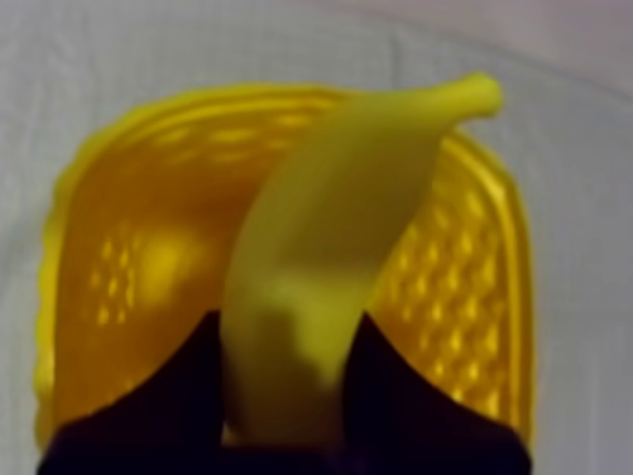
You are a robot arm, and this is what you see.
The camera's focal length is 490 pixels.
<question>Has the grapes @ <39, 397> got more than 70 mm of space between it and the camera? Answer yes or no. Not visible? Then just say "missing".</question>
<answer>missing</answer>
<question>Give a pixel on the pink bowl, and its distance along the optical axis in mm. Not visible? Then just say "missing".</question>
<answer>missing</answer>
<question>Point to the basket. Not visible? Then just say "missing".</question>
<answer><106, 253></answer>
